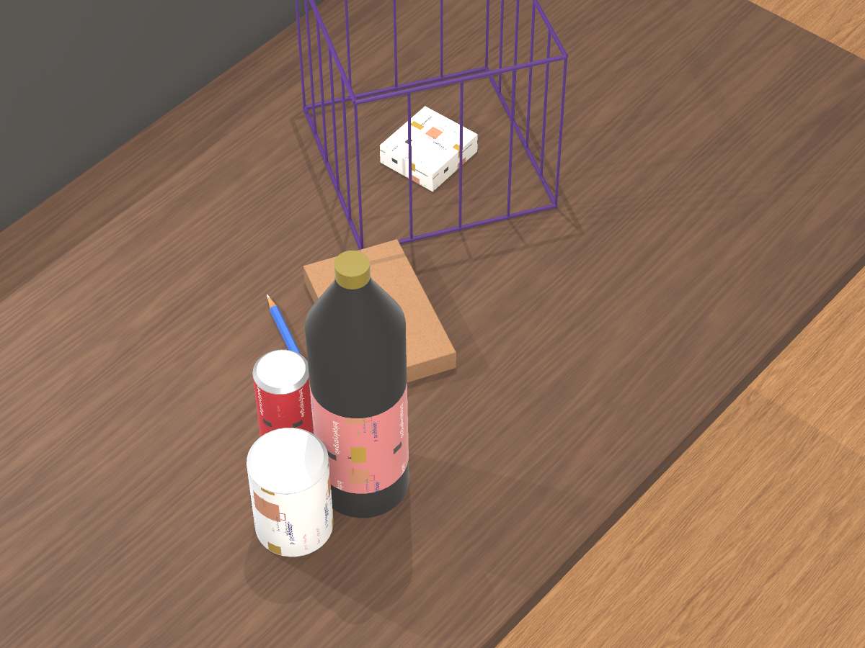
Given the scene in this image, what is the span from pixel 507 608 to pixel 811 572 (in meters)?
1.235

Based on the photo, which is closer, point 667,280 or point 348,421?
point 348,421

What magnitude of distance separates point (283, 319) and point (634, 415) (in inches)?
14.78

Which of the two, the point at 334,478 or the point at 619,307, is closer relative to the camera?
the point at 334,478

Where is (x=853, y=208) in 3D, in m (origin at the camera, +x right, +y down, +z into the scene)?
(0.460, -0.127, 2.027)

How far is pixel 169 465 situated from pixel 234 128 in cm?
47.6

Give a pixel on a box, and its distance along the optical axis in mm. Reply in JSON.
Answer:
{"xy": [428, 148], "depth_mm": 2050}

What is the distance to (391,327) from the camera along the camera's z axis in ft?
5.226

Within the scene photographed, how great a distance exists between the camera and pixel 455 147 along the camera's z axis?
2050 millimetres

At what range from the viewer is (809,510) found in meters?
2.892

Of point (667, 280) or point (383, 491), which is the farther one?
point (667, 280)

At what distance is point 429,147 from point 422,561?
525mm

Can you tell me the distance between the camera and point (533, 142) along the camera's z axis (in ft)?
6.878

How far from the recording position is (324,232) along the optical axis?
2006 mm

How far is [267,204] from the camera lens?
203.3 centimetres

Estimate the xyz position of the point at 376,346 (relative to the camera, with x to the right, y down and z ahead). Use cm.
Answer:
(-4.8, 1.9, 158.6)

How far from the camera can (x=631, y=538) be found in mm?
2859

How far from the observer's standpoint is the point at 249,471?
1667 millimetres
